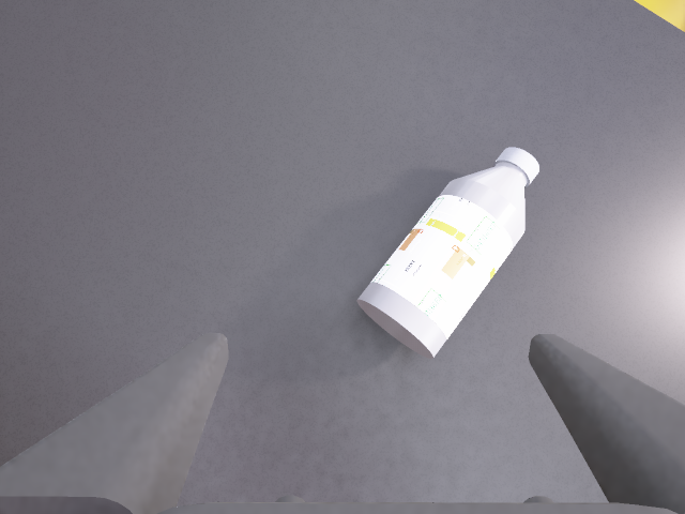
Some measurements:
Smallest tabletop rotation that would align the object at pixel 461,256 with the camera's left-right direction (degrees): 52
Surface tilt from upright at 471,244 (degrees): 81
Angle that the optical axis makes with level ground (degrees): 77
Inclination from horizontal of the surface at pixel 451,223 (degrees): 25
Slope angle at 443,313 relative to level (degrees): 33
